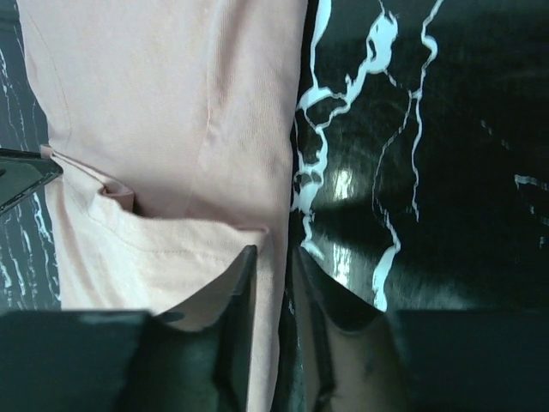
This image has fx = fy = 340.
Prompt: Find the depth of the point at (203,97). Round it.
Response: Estimated at 17 cm.

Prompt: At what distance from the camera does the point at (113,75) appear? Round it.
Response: The camera is 21 cm from the point at (113,75).

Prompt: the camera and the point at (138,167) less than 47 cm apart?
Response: yep

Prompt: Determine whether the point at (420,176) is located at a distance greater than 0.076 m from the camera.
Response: yep

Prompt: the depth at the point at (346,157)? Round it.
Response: I'd say 15 cm.

